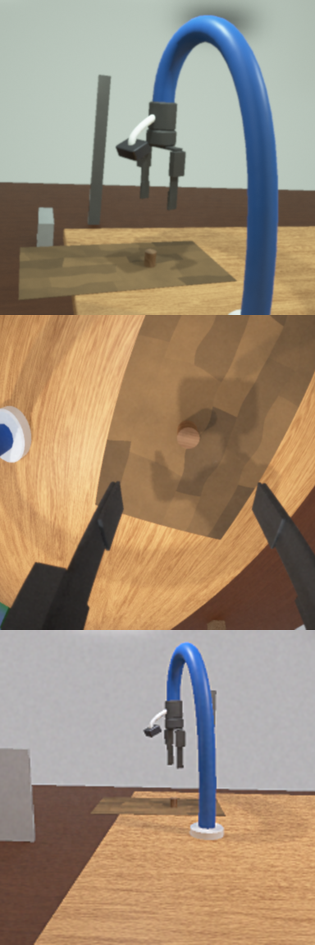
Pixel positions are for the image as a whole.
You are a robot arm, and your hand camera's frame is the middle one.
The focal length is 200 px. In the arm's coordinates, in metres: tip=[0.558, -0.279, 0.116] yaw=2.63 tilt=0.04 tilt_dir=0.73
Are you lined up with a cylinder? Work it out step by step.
Cylinder: at (187, 435)
Where the gripper would land: (185, 439)
Gap right in the image ≈ 0.003 m
Gap up in the image ≈ 0.005 m
Image right, in the arm's axes = (cos(yaw), sin(yaw)) = (cos(2.63), sin(2.63)) = (-0.872, 0.490)
Image up, in the arm's axes = (-sin(yaw), cos(yaw)) = (-0.490, -0.872)
Move = gap right * image right + gap up * image up = 0.003 * (-0.872, 0.490) + 0.005 * (-0.490, -0.872) = (-0.005, -0.003) m
New position = tip + move = (0.558, -0.279) + (-0.005, -0.003) = (0.553, -0.282) m
Length of the move = sqrt((-0.005)^2 + (-0.003)^2) = 0.006 m
Lined up (within 0.02 m)? 0.006 < 0.02, so yes
